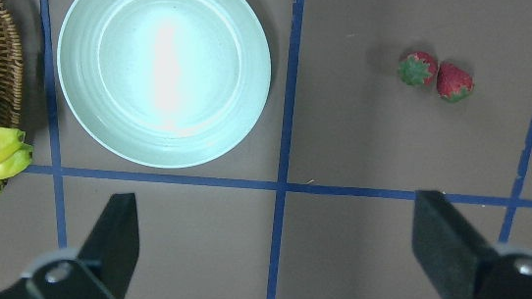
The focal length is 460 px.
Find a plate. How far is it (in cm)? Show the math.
Pixel: (165, 59)
Opposite edges: (58, 63), (269, 63)
Apparent span = 269 − 58 = 211 px
True span ≈ 19.4 cm
Distance from the camera = focal length × true span ÷ apparent span = 460 × 19.4 ÷ 211 = 42.3 cm
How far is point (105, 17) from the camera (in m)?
0.420
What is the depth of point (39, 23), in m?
0.437
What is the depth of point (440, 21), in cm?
41.9
